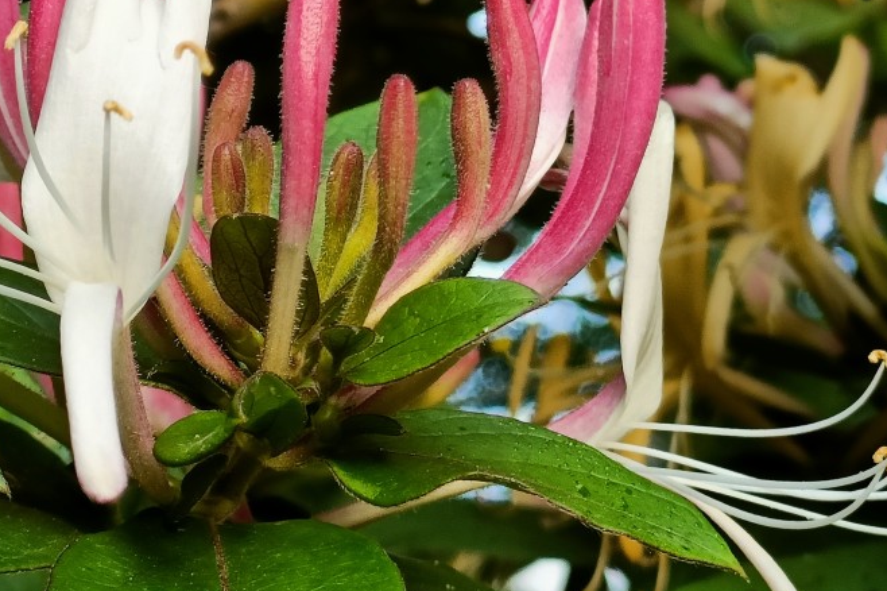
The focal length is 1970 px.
<question>Depth estimate for the white honeysuckle flower at (x=728, y=486), please.</question>
<answer>approximately 7.2 inches</answer>
<question>For this image, determine the depth of the green leaf at (x=522, y=468).</question>
<answer>approximately 6.1 inches</answer>
<question>Which one's nearer, the surface at (x=262, y=278) or the white petal at (x=93, y=386)?</question>
<answer>the white petal at (x=93, y=386)</answer>
